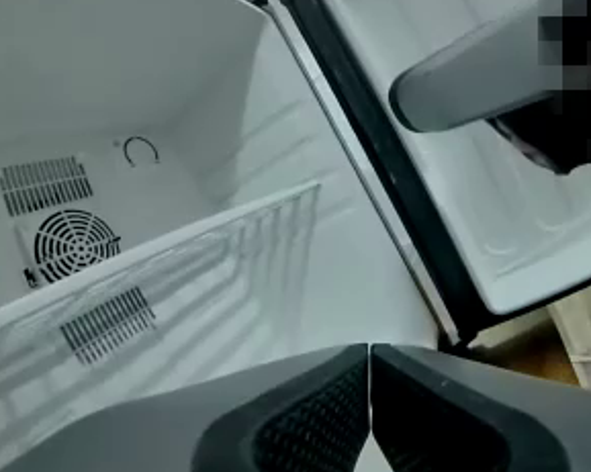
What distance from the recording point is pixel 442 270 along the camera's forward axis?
1.033 feet

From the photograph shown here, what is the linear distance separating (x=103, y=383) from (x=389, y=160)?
35.2 cm

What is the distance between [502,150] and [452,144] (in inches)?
2.06

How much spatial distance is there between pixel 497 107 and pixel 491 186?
0.805 feet

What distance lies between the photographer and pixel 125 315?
310mm

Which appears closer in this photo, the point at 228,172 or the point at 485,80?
the point at 485,80

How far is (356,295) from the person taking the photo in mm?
373

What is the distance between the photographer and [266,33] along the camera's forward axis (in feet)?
1.047

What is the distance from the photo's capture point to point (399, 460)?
92mm

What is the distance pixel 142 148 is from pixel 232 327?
0.256m

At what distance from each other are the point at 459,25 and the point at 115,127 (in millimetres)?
406

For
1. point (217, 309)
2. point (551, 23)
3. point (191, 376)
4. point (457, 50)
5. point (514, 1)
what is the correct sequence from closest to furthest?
1. point (551, 23)
2. point (457, 50)
3. point (514, 1)
4. point (191, 376)
5. point (217, 309)

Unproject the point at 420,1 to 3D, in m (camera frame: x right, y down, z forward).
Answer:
(0.117, -0.240, 0.243)

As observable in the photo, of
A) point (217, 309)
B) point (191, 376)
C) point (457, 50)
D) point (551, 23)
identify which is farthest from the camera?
point (217, 309)

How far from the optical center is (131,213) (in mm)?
353

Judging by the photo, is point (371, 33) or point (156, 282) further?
point (156, 282)

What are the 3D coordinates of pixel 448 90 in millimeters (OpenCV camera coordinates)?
(47, -45, 81)

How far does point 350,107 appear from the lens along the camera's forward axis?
0.302 m

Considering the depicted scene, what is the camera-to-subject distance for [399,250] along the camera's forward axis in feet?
1.106

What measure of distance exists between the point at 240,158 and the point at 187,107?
0.354 feet

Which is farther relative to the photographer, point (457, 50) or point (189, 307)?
point (189, 307)

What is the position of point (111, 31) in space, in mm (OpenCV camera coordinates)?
(-165, -165, 221)

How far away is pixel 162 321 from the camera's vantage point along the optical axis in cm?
33.7
